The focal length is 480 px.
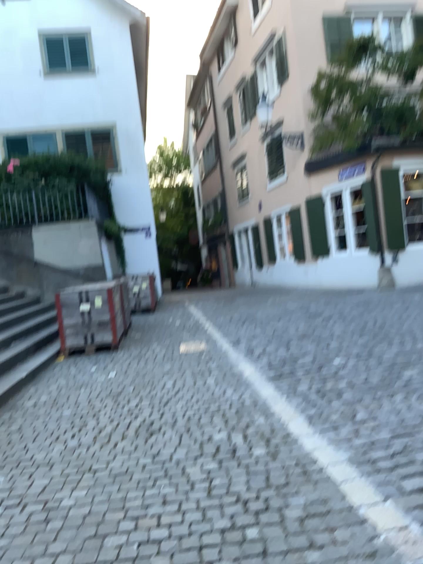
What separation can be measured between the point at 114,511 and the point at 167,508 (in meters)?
0.28

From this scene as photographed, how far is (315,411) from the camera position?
357 centimetres

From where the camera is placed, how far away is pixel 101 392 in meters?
4.70

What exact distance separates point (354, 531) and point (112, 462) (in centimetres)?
160

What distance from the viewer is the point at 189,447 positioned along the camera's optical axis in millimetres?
3207

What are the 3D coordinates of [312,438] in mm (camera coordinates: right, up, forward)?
(671, -1066, 3117)

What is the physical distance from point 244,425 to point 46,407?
1991 millimetres

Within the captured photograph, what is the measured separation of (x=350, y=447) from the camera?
2.91 m

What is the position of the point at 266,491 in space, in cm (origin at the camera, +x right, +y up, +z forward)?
(30, -114, 253)

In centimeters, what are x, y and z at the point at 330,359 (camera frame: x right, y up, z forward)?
(124, -86, 491)

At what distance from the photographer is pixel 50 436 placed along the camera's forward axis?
12.0ft

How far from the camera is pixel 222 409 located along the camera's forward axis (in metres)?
3.90

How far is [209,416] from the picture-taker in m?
3.78

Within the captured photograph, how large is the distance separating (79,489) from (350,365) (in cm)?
281

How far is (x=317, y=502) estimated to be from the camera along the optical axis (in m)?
2.37

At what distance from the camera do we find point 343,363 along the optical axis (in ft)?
15.4
